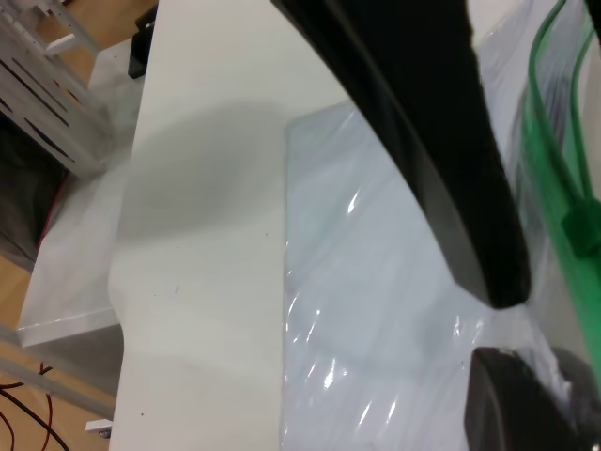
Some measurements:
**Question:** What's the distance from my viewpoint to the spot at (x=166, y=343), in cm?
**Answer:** The depth is 36.3 centimetres.

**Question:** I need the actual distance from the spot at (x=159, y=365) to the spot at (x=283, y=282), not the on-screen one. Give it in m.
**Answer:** I'd say 0.094 metres.

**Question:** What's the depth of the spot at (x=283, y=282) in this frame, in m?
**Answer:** I'd estimate 0.346 metres.

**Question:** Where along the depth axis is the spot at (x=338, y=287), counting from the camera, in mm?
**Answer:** The depth is 323 millimetres.

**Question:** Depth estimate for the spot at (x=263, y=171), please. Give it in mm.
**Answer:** Around 409 millimetres.

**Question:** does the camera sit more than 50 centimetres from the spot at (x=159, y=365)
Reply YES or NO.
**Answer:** NO

